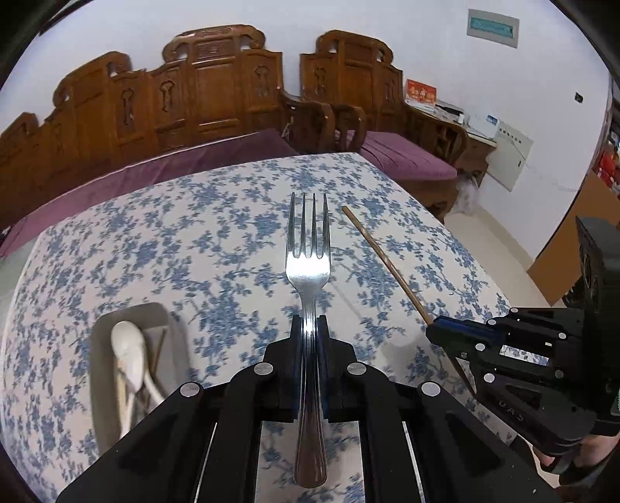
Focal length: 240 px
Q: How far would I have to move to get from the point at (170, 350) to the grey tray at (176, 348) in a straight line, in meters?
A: Around 0.047 m, point to point.
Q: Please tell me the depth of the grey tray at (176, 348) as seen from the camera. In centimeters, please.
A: Approximately 21.9 cm.
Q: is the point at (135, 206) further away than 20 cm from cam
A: Yes.
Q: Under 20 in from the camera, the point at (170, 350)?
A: Yes.
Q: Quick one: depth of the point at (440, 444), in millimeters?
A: 42 mm.
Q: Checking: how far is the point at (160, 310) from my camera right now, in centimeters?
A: I'd estimate 23.9 cm.
